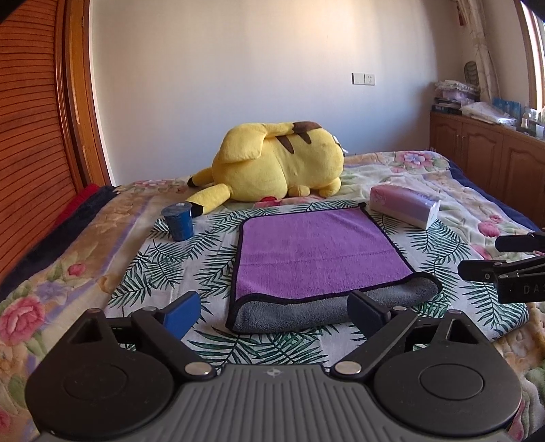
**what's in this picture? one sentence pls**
A black gripper faces a bed with floral bedding, where a purple and grey cloth lies on a leaf-print sheet near a yellow plush toy, a small blue container and a pink pack.

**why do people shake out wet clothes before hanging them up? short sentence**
It helps get rid of wrinkles so they dry smoother.

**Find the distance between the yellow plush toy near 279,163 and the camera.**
0.7 m

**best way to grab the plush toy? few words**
Gently squeeze its soft body

